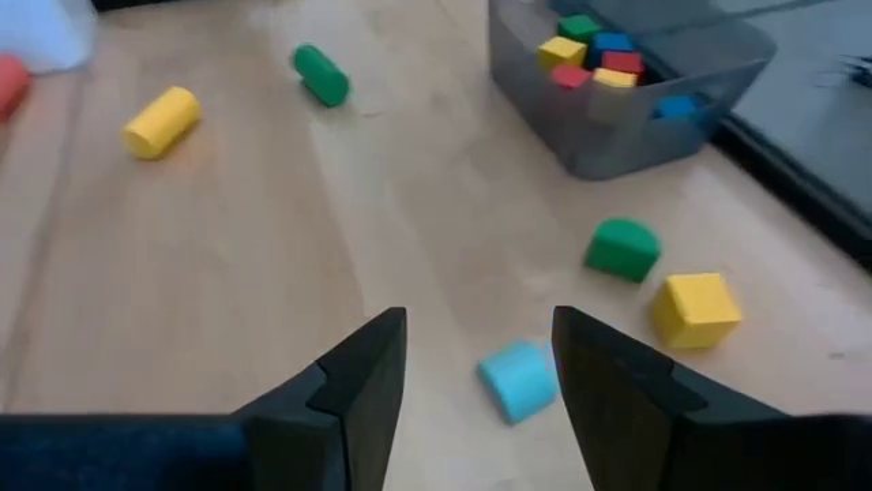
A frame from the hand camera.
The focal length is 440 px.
<question>A horizontal line sweeps up the photo from the bottom edge. Which of the yellow cube at x=695, y=308 or the yellow cylinder at x=156, y=128 does it touch first?</question>
<answer>The yellow cube.</answer>
<question>Dragging both straight at the camera, does the green cylinder at x=324, y=81 reach it after the yellow cube at x=695, y=308?</question>
<answer>Yes.</answer>
<question>Consider two statements: the yellow cylinder at x=156, y=128 is to the right of the green cylinder at x=324, y=81, and the yellow cylinder at x=156, y=128 is to the left of the green cylinder at x=324, y=81. Which statement holds, the second claim or the first claim?</question>
<answer>The second claim.</answer>
<question>If a reach ended at the yellow cube at x=695, y=308 instead of the green cylinder at x=324, y=81, which way must the arm go to fix it, right or left?</question>
<answer>Left.</answer>
<question>Turn the picture a quarter turn clockwise: would the yellow cube at x=695, y=308 be below or above the yellow cylinder at x=156, y=128?</question>
<answer>Below.</answer>
<question>If a depth image from this camera shows near things brighter, would the yellow cube at x=695, y=308 appear brighter than the yellow cylinder at x=156, y=128?</question>
<answer>Yes.</answer>
